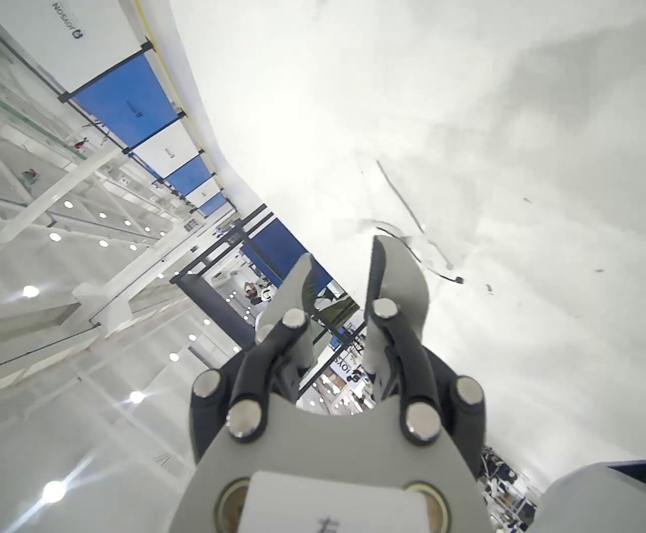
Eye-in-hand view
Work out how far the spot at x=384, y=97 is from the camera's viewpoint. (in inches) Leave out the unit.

4.9

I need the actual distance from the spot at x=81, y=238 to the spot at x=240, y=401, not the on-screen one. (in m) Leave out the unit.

6.820

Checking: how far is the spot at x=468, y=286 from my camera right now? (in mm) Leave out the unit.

188

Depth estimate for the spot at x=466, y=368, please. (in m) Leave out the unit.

0.322

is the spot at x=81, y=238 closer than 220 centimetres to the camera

no

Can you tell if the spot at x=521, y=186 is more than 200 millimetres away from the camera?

no

